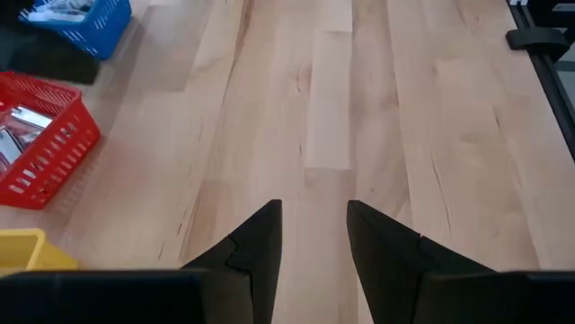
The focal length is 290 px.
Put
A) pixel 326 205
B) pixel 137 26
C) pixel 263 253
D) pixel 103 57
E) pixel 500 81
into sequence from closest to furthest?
pixel 263 253
pixel 326 205
pixel 500 81
pixel 103 57
pixel 137 26

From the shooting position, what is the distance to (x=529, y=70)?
12.39 inches

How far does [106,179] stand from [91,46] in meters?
0.17

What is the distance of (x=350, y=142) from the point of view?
0.28 m

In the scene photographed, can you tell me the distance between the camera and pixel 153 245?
242 millimetres

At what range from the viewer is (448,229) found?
0.24 metres

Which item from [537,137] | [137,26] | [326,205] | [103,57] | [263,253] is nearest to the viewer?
[263,253]

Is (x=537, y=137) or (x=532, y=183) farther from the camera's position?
(x=537, y=137)

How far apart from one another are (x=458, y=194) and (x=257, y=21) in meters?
0.31

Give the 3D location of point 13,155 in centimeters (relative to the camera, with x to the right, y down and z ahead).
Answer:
(-25.4, -0.9, 26.5)

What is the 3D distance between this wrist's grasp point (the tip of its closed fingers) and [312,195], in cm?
14.8

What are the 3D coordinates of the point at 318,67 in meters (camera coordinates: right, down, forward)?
(0.032, -0.111, 0.329)

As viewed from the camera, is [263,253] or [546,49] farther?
[546,49]

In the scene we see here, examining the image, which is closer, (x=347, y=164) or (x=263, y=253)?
(x=263, y=253)

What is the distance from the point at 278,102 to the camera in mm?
308

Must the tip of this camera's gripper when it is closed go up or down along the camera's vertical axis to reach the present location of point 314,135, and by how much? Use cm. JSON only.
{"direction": "up", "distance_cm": 4.8}

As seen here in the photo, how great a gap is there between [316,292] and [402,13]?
0.35 meters

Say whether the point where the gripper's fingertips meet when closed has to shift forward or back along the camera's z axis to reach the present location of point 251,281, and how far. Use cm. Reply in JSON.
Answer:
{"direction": "back", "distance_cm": 4.9}

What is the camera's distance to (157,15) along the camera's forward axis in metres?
0.39

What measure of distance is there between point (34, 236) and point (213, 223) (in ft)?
0.39

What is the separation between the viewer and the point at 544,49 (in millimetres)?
328

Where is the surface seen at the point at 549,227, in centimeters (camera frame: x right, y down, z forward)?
(21.2, 5.1, 23.6)

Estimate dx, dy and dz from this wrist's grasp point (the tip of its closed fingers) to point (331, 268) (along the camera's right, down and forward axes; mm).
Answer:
(23, 62, 118)

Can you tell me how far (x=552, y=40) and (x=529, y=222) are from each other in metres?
0.23

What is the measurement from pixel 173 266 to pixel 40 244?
0.289 feet

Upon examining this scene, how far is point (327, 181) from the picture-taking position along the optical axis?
0.26m

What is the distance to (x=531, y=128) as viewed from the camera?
0.919 feet
